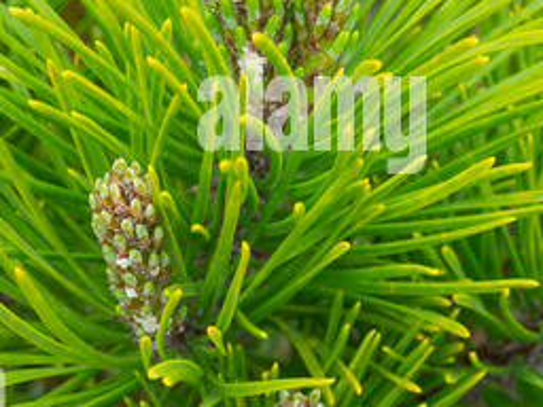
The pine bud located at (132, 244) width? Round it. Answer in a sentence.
The pine bud located at (132, 244) is approximately 1 centimetre in width.
